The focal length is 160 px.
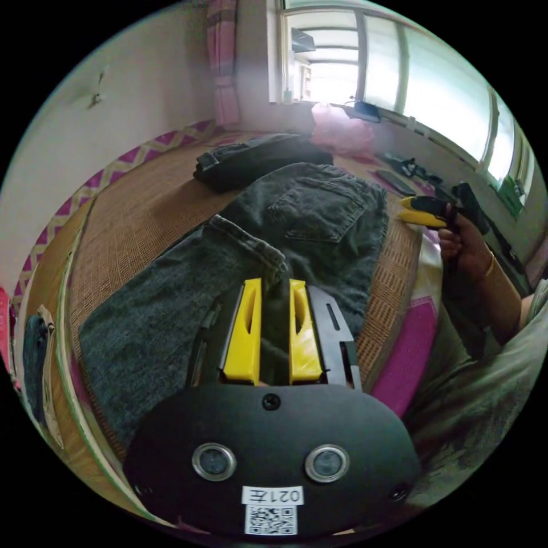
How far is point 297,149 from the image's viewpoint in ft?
1.377

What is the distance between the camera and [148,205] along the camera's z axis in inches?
16.41

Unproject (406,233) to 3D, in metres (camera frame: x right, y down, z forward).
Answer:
(0.318, -0.109, 0.315)

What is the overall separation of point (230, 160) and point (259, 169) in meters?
0.086

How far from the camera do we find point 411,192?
0.458m

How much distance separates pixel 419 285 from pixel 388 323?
127 mm

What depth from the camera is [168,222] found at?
1.138ft

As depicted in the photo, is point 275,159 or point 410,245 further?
point 275,159

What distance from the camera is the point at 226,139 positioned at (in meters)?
0.964

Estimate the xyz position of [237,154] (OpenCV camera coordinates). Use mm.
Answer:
(-114, -355, 380)

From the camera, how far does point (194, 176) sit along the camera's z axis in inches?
19.31

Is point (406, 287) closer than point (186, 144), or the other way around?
point (406, 287)

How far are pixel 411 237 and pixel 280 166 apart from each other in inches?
15.83

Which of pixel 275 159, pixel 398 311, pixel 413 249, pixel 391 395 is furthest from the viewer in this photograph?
pixel 275 159

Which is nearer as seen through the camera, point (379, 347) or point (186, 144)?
point (379, 347)

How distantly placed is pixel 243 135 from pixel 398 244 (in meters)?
1.449

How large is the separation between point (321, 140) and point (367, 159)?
266 millimetres

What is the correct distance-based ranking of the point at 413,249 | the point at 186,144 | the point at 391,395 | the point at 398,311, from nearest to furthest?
the point at 391,395
the point at 398,311
the point at 413,249
the point at 186,144

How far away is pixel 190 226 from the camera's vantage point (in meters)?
0.331

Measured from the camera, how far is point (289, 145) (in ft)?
1.370

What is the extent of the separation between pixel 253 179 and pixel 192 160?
0.615 m

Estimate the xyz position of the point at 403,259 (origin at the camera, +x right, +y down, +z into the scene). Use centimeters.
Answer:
(25.9, -3.8, 27.1)

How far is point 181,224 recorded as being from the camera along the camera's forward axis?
1.116 ft
